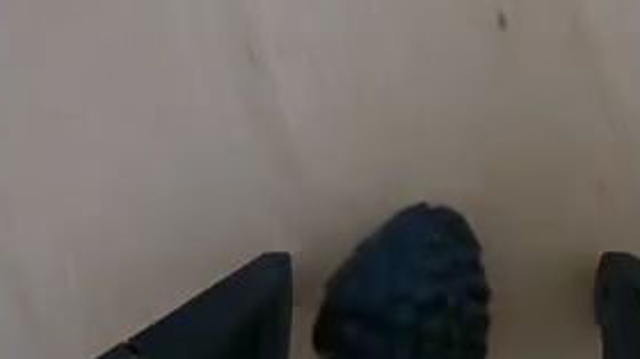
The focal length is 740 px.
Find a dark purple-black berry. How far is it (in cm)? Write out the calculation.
Pixel: (405, 314)
Edges: (339, 266), (488, 336)
Size in the image = sqrt((488 - 339)^2 + (336 - 266)^2) = 165 px
Real size: about 2.4 cm
Depth = focal length * real size / size in the image = 740 * 2.4 / 165 = 10.8 cm
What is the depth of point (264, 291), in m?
0.089
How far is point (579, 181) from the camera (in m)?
0.112
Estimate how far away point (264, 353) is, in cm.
8.6
